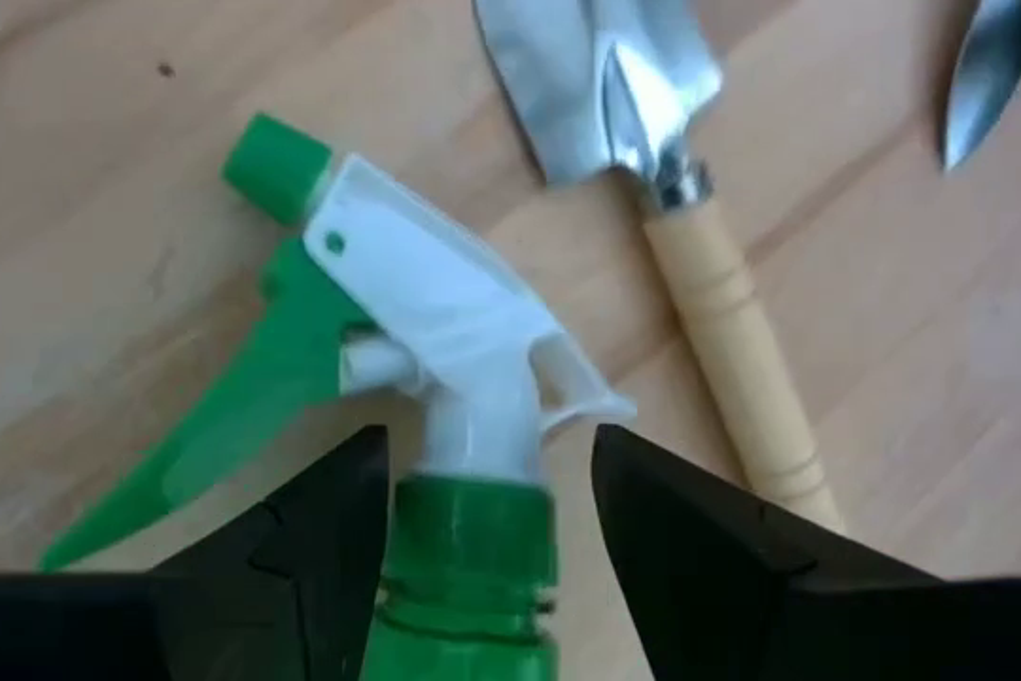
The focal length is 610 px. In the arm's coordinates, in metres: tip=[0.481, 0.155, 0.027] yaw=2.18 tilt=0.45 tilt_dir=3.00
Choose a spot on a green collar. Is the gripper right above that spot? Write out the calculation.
Green collar: at (454, 540)
Spot straight below the gripper: (488, 450)
Offset right in the picture ≈ -0.012 m
Offset up in the picture ≈ -0.010 m
Picture right, in the arm's axes = (cos(yaw), sin(yaw)) = (cos(2.18), sin(2.18)) = (-0.572, 0.820)
Picture up, in the arm's axes = (-sin(yaw), cos(yaw)) = (-0.820, -0.572)
Move = offset right * picture right + offset up * picture up = -0.012 * (-0.572, 0.820) + (-0.010) * (-0.820, -0.572) = (0.015, -0.004) m
New position = tip + move = (0.481, 0.155) + (0.015, -0.004) = (0.496, 0.151) m
Length of the move = sqrt(0.015^2 + (-0.004)^2) = 0.016 m
Lined up (within 0.02 m)? 0.016 < 0.02, so yes
